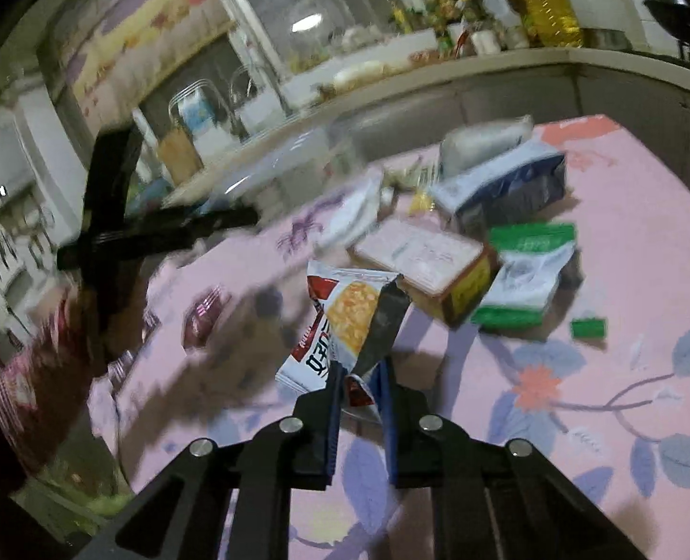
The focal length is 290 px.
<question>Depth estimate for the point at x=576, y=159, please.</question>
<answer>24.2 cm</answer>
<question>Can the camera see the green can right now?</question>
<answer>No</answer>
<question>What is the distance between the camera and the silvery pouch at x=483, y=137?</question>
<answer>21.7 cm</answer>
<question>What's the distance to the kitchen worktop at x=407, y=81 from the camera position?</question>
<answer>55.7 cm</answer>
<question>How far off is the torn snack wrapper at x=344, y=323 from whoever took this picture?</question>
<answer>12.8 cm</answer>
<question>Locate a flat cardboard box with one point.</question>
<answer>x=430, y=267</answer>
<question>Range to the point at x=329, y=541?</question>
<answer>11.9 cm</answer>
